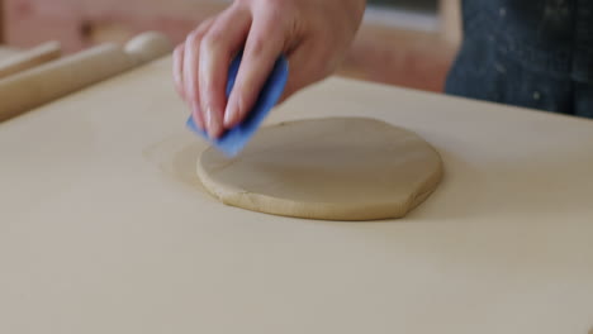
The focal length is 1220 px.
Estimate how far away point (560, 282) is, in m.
0.816
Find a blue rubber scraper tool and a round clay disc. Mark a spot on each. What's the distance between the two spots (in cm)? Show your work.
Blue rubber scraper tool: pixel (255, 114), depth ≈ 91.4 cm
Round clay disc: pixel (327, 171), depth ≈ 95.4 cm
Gap in the image plane ≈ 7.0 cm
Depth gap = 95.4 − 91.4 = 4.0 cm
Distance = √(gap in the image plane² + depth gap²) = √(7.0² + 4.0²) = 8.1 cm
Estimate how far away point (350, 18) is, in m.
1.003
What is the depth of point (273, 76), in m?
0.929
